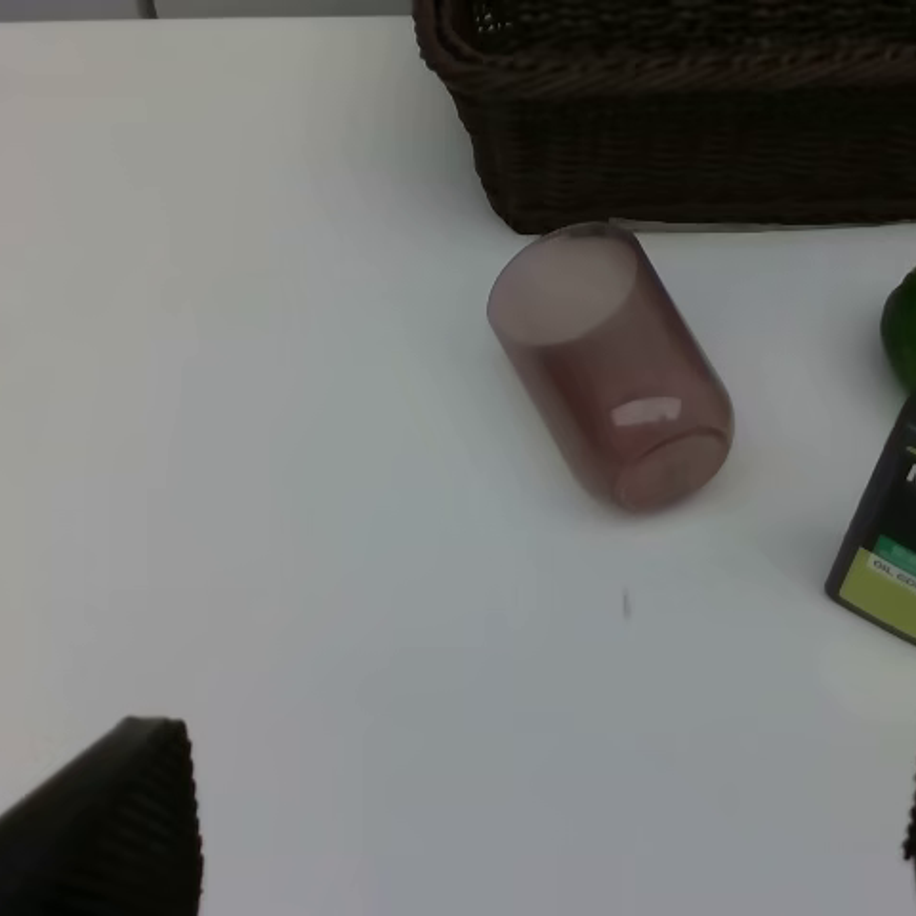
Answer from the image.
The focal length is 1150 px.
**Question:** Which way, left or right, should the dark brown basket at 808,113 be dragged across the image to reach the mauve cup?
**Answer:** left

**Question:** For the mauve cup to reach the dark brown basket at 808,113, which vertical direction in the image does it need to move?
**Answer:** up

